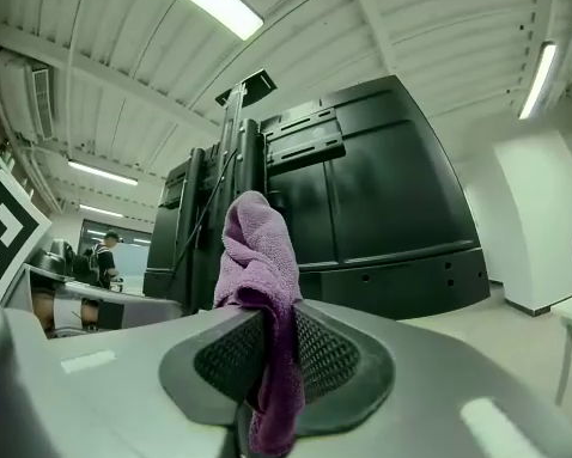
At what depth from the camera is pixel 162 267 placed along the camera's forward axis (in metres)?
0.67

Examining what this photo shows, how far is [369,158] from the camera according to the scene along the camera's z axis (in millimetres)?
391

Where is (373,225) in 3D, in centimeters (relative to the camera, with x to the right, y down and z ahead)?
(18.1, -0.5, 35.3)

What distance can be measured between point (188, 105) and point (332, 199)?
2.18 m

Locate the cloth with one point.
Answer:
(259, 258)

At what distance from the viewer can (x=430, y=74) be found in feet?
4.13

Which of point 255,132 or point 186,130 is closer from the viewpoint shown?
point 255,132

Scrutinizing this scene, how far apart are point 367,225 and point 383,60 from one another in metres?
1.86

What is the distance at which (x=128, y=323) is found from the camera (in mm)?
102

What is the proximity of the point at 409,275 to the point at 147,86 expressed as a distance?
96.83 inches

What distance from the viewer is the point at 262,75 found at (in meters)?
0.55

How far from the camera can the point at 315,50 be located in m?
1.16

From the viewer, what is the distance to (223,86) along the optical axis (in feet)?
4.84

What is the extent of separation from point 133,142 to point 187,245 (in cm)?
289.2

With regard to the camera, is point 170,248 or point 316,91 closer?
point 170,248

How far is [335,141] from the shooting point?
34.5cm

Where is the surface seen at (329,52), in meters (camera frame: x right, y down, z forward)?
(0.415, -1.592, 1.170)

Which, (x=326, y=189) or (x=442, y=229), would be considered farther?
(x=326, y=189)
